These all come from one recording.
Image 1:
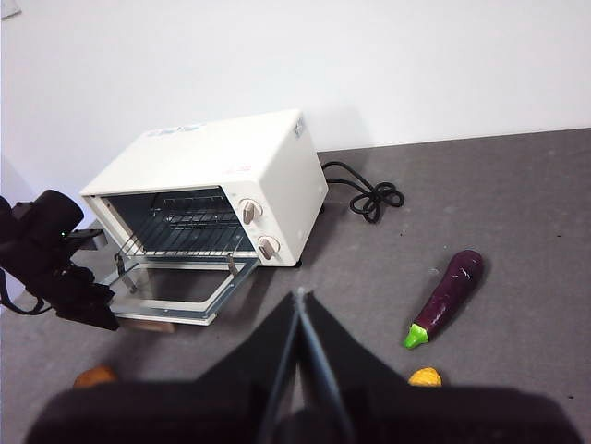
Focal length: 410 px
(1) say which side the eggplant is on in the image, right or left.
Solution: Right.
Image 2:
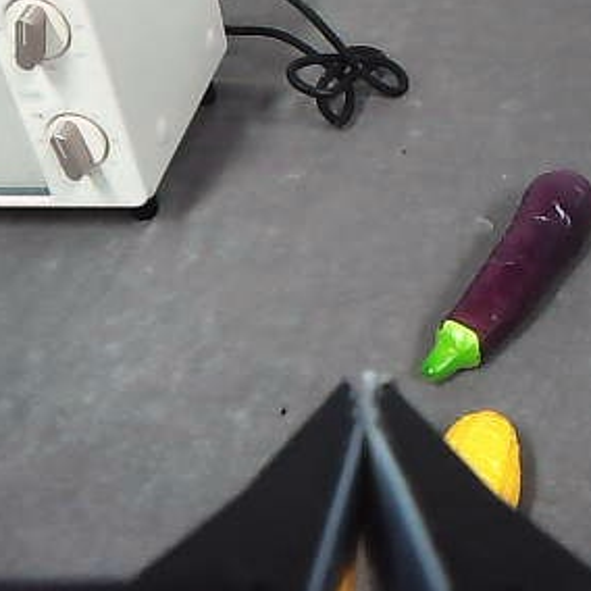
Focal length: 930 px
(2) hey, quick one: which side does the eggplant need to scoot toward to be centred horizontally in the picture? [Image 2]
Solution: Left.
